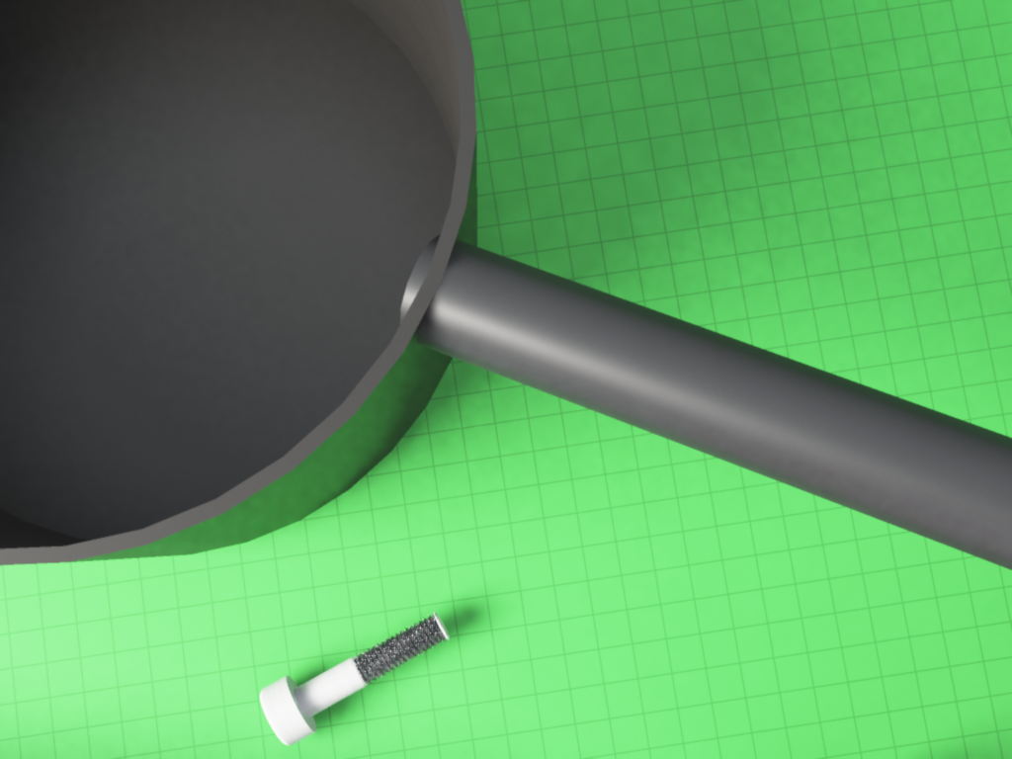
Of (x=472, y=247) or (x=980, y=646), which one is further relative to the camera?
(x=980, y=646)

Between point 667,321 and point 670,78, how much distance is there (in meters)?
0.130

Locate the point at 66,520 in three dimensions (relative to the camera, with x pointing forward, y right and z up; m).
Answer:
(0.334, -0.109, -0.035)

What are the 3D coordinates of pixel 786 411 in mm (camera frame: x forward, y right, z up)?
(233, 49, -6)

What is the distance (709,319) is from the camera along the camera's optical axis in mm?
344

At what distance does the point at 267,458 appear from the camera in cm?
33.6

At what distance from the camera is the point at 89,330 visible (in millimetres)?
341

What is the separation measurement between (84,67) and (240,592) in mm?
143

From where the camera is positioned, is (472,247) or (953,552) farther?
(953,552)

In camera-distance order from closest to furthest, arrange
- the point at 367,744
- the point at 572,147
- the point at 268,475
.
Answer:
the point at 268,475
the point at 367,744
the point at 572,147

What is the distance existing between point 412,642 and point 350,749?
0.032m

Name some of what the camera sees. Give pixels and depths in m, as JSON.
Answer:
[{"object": "bolt", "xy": [343, 680], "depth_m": 0.321}]

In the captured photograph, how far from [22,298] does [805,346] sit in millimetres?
200

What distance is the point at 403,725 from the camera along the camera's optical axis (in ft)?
1.084

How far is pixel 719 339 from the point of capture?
24.2 centimetres

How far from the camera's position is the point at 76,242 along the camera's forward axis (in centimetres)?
34.4

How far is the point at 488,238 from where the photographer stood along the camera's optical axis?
1.140 ft

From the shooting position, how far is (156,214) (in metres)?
0.345
